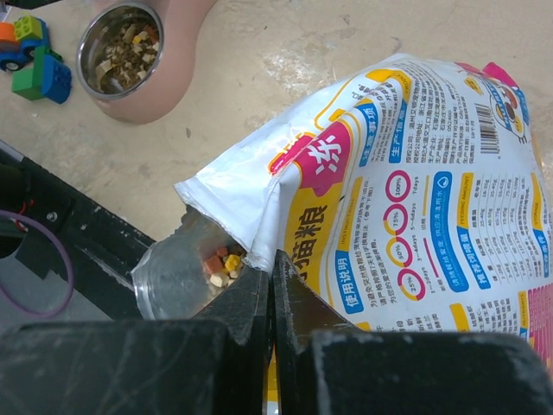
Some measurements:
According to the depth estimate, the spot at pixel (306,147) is 6.3 inches from the camera.
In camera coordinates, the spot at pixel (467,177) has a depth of 9.5 inches.
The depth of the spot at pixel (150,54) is 19.3 inches.
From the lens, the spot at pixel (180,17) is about 18.8 inches away.
